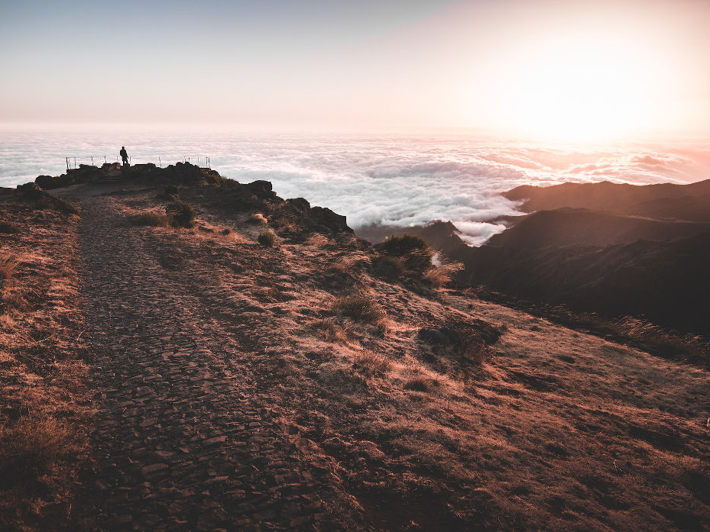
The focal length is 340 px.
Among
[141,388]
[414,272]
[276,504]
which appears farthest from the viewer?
[414,272]

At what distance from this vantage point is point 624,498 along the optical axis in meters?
4.60

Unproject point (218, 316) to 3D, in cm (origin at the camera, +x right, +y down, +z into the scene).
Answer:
(-307, 113, 737)

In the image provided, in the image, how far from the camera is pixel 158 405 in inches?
178

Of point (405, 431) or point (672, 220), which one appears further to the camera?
point (672, 220)

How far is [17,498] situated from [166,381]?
2.09 m

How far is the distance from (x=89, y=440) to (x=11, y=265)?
6411 millimetres

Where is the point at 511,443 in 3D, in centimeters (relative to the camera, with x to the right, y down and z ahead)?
(240, 275, 527)

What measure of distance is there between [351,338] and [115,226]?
12.0m

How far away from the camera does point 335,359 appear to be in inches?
254

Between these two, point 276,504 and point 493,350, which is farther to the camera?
point 493,350

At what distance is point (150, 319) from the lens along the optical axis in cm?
671

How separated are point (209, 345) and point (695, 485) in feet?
26.2

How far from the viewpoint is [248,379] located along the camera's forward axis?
5.38m

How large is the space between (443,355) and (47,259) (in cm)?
1092

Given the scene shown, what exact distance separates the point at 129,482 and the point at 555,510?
490 centimetres

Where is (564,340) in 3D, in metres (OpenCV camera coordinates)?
(6.81, 2.43, 11.24)

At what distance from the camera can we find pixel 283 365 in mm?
5984

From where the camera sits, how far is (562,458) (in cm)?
519

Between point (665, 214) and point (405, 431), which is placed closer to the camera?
point (405, 431)

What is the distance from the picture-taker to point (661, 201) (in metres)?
77.7

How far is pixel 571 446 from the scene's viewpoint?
219 inches

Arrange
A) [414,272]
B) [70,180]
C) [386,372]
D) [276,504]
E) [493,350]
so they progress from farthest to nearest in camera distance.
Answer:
[70,180] > [414,272] > [493,350] > [386,372] > [276,504]
